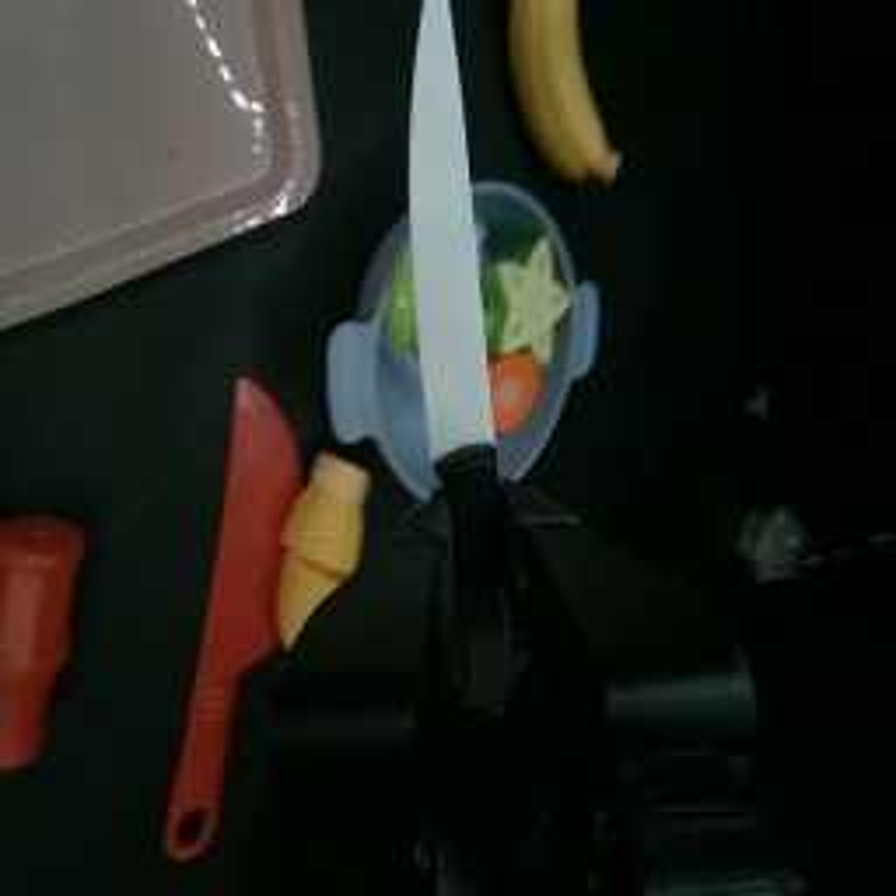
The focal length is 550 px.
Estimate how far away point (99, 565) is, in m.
0.242
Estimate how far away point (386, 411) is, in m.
0.264
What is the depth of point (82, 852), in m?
0.264
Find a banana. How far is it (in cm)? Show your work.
Location: (561, 89)
Edges: (520, 102), (584, 84)
Size in the image = √((584 − 520)² + (102 − 84)²) = 66 px
Actual size ≈ 3.4 cm
Distance = focal length × actual size / size in the image = 550 × 3.4 / 66 = 28.3 cm
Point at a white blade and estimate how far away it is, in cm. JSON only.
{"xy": [435, 211], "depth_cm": 11.5}
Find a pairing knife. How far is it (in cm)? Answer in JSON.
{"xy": [232, 603], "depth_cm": 27.8}
